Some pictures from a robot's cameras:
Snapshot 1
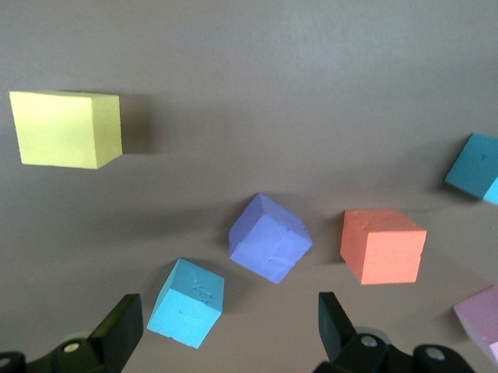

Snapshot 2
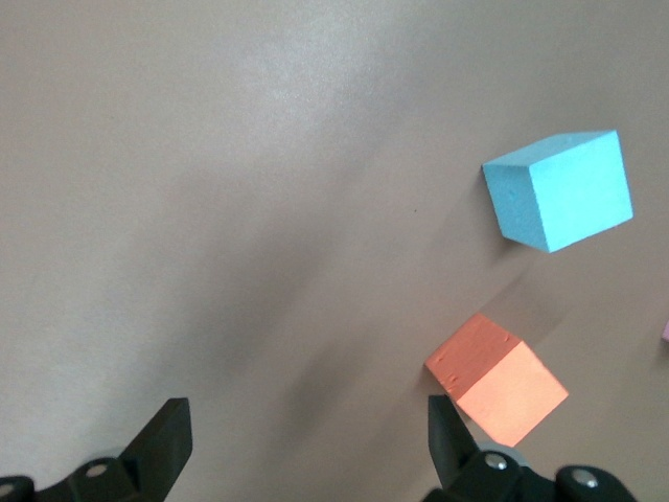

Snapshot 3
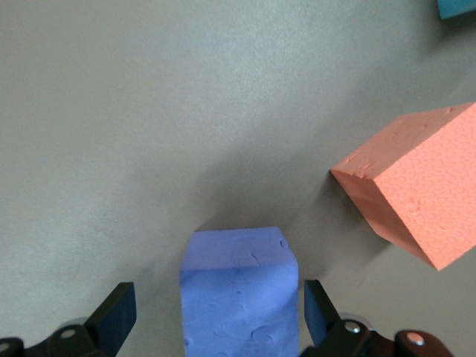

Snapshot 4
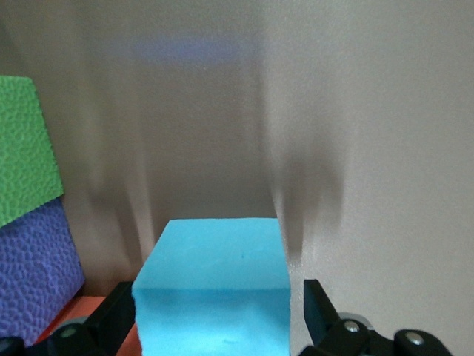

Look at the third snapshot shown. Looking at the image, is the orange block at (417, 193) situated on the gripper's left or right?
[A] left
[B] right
B
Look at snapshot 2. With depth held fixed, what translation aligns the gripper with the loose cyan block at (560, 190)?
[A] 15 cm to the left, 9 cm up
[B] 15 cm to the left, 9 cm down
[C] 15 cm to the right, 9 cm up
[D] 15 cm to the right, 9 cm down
C
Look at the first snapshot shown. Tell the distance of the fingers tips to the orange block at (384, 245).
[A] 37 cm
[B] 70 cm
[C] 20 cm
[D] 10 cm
C
